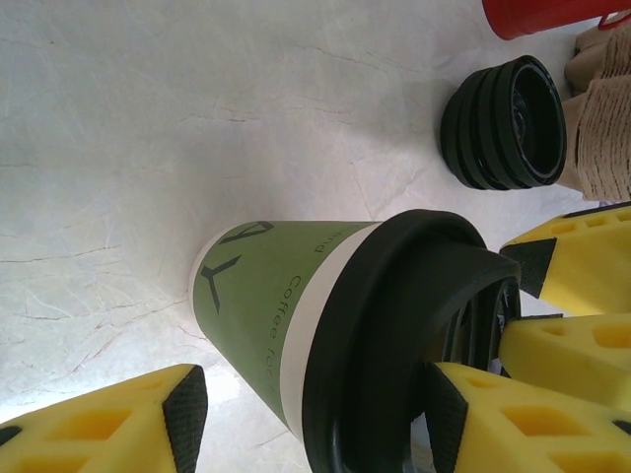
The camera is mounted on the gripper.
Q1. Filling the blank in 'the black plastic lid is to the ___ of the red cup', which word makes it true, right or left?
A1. left

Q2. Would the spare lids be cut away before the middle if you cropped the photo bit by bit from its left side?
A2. no

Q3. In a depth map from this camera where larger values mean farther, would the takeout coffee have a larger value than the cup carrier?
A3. no

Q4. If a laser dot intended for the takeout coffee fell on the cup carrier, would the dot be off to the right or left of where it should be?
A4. right

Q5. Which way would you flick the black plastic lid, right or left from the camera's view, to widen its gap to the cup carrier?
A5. left

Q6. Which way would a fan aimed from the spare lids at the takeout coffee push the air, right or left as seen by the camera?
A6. left

